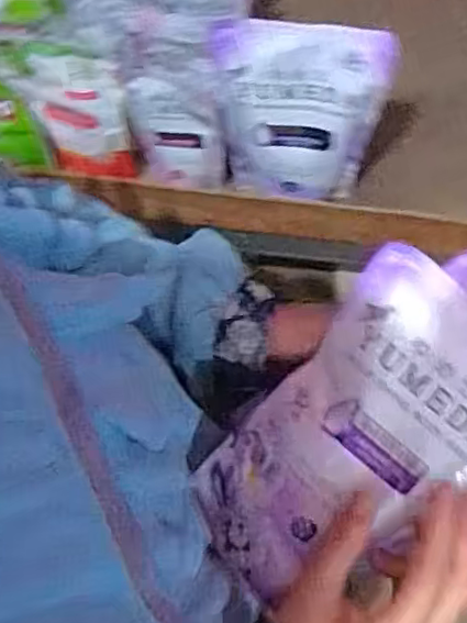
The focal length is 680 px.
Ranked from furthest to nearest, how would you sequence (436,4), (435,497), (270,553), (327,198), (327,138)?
(436,4), (327,198), (327,138), (270,553), (435,497)

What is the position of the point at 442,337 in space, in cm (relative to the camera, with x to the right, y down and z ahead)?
(11.5, 1.4, 36.4)

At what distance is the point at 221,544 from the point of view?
39.6cm

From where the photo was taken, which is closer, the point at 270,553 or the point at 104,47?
the point at 270,553

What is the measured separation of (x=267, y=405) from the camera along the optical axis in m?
0.397

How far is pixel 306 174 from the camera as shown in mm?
593

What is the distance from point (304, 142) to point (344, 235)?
120mm

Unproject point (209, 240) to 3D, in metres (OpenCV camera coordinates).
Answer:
(-0.015, -0.047, 0.440)

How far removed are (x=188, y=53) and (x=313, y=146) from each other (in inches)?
5.21

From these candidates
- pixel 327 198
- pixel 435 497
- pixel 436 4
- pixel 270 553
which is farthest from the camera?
pixel 436 4

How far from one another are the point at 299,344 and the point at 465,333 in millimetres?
97

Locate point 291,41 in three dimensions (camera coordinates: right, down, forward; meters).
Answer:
(0.044, -0.200, 0.493)

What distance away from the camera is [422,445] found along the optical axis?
0.370 metres

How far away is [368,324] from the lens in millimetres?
370

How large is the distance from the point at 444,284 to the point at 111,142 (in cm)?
35.1

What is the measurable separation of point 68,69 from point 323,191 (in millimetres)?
239

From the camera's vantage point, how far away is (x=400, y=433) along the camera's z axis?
36.8 cm

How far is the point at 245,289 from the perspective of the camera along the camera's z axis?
1.384ft

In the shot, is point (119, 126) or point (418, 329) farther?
point (119, 126)

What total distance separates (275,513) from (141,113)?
14.08 inches

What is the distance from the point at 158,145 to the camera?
61.3cm

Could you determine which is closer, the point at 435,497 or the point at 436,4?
the point at 435,497

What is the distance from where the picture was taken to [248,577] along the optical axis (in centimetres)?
38.7
